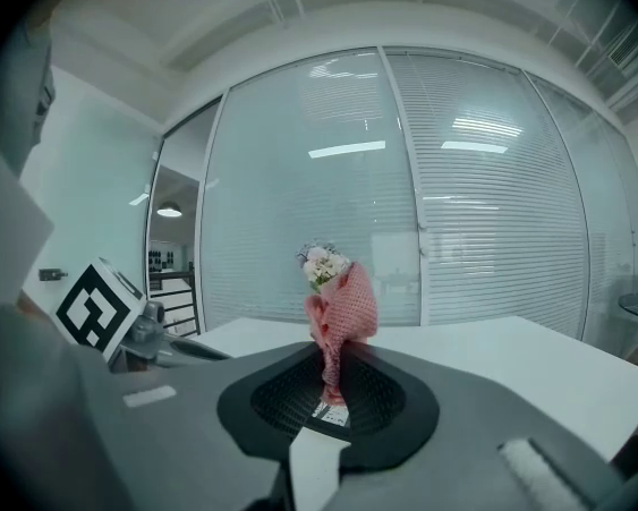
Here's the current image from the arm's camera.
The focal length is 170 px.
Operator: Using depth, how far is the point at (398, 195) from the point at (485, 256)?
Robot: approx. 41.3 cm
Operator: The point at (241, 313) — depth?
Robot: approx. 77.5 cm
Operator: Compared with the point at (331, 207), is the point at (186, 198) farther from the camera? Answer yes or no.
Robot: yes
